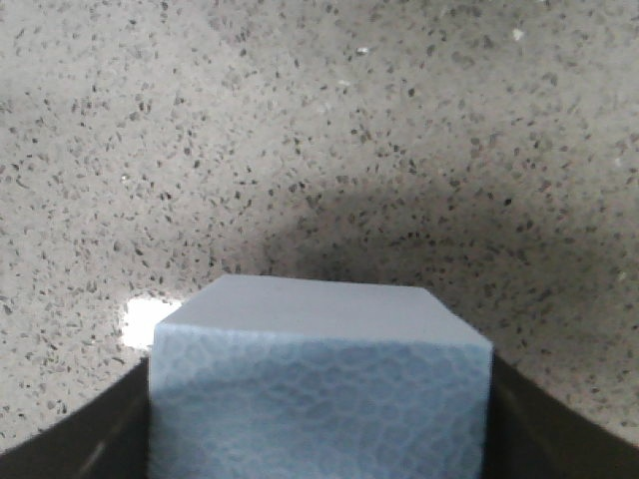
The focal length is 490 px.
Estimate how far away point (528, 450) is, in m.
0.07
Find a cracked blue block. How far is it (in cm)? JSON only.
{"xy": [283, 378], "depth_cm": 8.8}
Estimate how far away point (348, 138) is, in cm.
15.8
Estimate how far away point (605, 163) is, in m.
0.15
